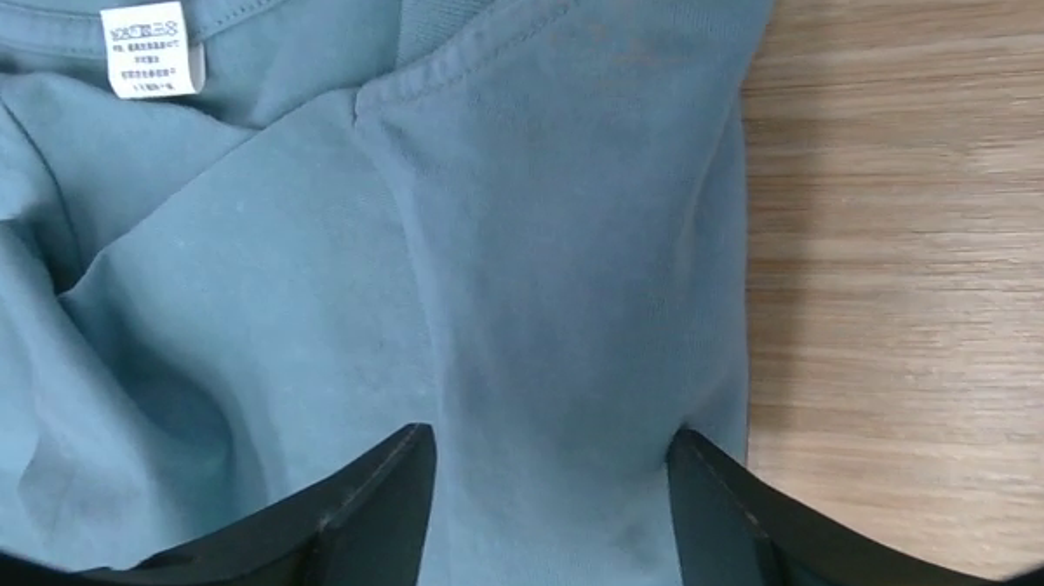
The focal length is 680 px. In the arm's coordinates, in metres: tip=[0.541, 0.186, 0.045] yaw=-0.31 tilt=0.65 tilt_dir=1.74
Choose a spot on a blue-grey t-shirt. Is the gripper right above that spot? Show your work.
Blue-grey t-shirt: pixel (442, 200)
Spot straight below the gripper: (563, 420)
Offset right in the picture ≈ -0.028 m
Offset up in the picture ≈ 0.050 m
Picture right, in the arm's axes = (cos(yaw), sin(yaw)) = (cos(-0.31), sin(-0.31)) = (0.952, -0.305)
Picture up, in the arm's axes = (-sin(yaw), cos(yaw)) = (0.305, 0.952)
Move = offset right · picture right + offset up · picture up = -0.028 · (0.952, -0.305) + 0.050 · (0.305, 0.952) = (-0.011, 0.056) m
New position = tip + move = (0.541, 0.186) + (-0.011, 0.056) = (0.530, 0.242) m
Distance to move = √((-0.011)² + 0.056²) = 0.057 m
Lined up (within 0.02 m)? 0.057 ≥ 0.02, so no
